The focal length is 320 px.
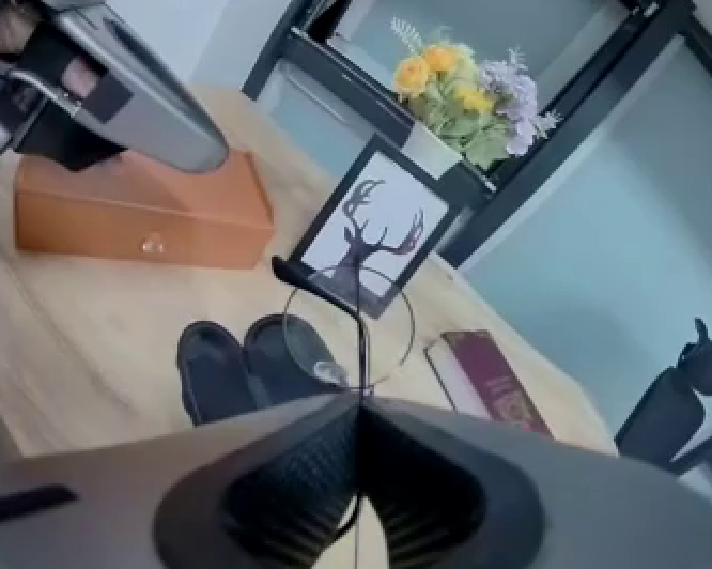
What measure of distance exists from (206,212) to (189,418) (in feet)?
0.599

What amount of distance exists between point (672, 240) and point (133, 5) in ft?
6.309

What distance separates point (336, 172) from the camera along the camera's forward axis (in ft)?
3.653

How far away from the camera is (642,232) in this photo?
0.874 meters

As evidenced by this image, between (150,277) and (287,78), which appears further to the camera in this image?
(287,78)

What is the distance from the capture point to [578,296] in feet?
3.443

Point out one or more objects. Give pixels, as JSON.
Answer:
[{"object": "glasses", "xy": [343, 330]}]

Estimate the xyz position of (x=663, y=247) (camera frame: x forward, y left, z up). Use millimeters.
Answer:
(867, -1090, 101)

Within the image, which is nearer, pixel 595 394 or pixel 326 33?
pixel 326 33

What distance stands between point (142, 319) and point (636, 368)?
5.381ft

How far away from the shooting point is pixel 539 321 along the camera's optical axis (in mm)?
1141

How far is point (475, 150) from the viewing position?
1.329ft

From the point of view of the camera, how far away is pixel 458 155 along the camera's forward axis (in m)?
0.386

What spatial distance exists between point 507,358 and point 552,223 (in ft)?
1.967

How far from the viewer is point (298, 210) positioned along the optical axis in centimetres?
52.7

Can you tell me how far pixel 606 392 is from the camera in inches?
46.73

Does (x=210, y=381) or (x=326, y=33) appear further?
(x=326, y=33)

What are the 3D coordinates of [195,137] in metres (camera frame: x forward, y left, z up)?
(0.138, 0.078, 0.069)
